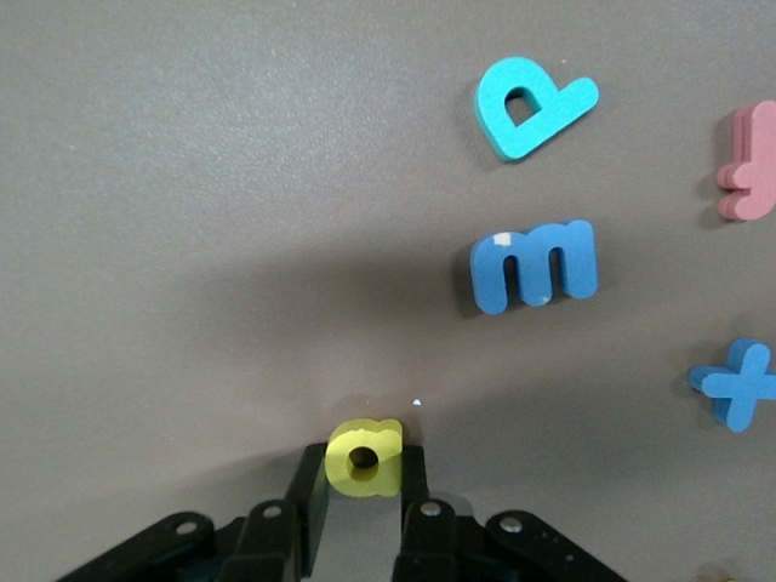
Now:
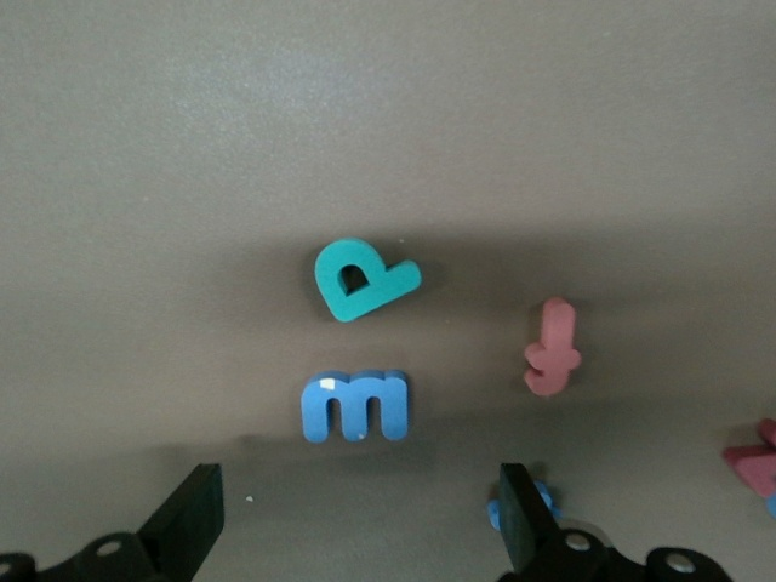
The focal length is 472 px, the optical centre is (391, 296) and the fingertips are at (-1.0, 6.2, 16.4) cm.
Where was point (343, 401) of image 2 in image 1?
[522, 258]
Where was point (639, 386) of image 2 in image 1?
out of view
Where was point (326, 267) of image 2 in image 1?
[491, 93]
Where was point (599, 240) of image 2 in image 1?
out of view
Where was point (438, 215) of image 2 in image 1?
[606, 20]
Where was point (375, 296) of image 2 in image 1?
[549, 121]
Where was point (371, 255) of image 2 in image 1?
[540, 73]
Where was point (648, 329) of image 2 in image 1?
out of view
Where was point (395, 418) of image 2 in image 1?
[583, 271]
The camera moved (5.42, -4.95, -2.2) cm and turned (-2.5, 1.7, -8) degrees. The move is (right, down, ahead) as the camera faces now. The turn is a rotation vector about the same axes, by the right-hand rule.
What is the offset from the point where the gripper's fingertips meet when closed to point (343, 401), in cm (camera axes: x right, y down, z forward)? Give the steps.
Same point in image 1: (522, 258)
Lens distortion: small
With the camera's turn undone = (522, 258) rotated by (2.5, -1.7, 8) degrees = (513, 255)
Disparity in x = 513 − 343 = 170 px
Pixels from centre = 513 − 391 = 122 px
Depth = (focal length × move right − pixels from centre × move ahead) / disparity = (472 × 5.42 − 122 × (-2.2)) / 170 = (2558.24 − (-268.4)) / 170 = 2826.64 / 170 = 16.6 cm
Right of the camera = (x − centre x) × depth / focal length = (343 − 391) × 16.6 / 472 = -1.7 cm
Down from the camera = (y − centre y) × depth / focal length = (401 − 296) × 16.6 / 472 = 3.7 cm
From the fingertips = (right, down, depth) − fingertips = (-1.7, 3.7, 16.6) − (-1.0, 6.2, 16.4) = (-0.7, -2.5, 0.2) cm
Would the fingertips close on that exact spot? no
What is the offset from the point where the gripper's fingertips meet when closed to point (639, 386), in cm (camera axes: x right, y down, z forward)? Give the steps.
Same point in image 1: out of view, so can't triangulate
Estimated depth ≈ 17.5 cm
Right of the camera = (x − centre x) × depth / focal length = (639 − 391) × 17.5 / 472 = 9.2 cm
Down from the camera = (y − centre y) × depth / focal length = (386 − 296) × 17.5 / 472 = 3.3 cm
From the fingertips = (right, down, depth) − fingertips = (9.2, 3.3, 17.5) − (-1.0, 6.2, 16.4) = (10.2, -2.9, 1.1) cm
Would the fingertips close on that exact spot? no
